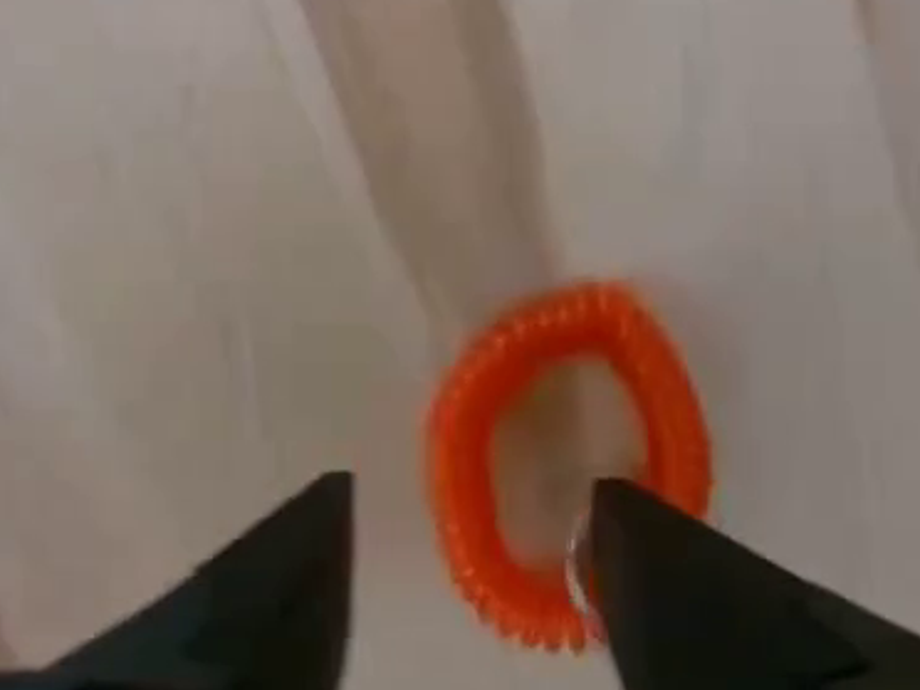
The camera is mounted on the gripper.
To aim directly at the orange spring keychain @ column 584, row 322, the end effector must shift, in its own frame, up.
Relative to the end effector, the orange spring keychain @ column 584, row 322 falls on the right.
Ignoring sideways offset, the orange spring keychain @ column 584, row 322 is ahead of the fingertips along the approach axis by 0.3 inches.
